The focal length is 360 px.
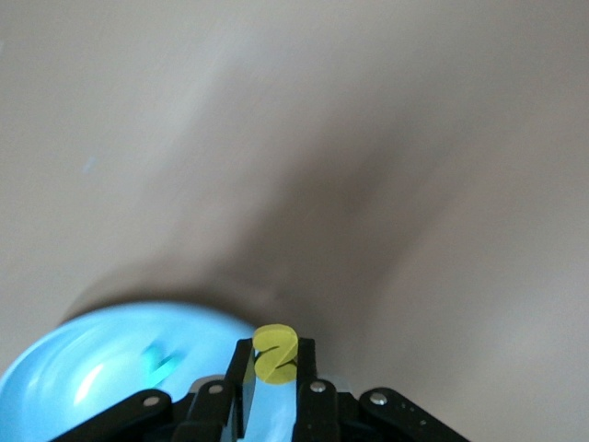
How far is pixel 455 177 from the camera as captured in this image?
222 mm

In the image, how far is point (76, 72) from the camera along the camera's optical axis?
0.19m

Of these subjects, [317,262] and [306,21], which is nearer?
[306,21]

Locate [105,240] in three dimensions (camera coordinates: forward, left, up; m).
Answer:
(0.214, 0.116, -0.010)

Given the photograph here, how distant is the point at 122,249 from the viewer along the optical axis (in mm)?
217

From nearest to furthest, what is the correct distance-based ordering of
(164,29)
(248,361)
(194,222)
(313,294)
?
(248,361)
(164,29)
(194,222)
(313,294)

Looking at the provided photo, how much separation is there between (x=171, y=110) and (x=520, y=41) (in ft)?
0.66

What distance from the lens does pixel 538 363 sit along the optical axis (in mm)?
268

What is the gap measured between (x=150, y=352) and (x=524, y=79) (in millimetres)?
286

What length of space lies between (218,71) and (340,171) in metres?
0.09

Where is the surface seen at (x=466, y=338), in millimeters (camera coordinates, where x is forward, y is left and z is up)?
(256, -122, -82)

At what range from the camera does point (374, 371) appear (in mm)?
258

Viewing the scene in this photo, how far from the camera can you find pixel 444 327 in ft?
0.83

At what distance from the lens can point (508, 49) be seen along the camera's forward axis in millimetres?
204

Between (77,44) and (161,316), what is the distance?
156 millimetres

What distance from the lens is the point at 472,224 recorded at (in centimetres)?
23.2

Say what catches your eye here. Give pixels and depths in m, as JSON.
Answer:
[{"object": "blue plate", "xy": [102, 369], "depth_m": 0.232}]

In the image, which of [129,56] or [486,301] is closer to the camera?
[129,56]
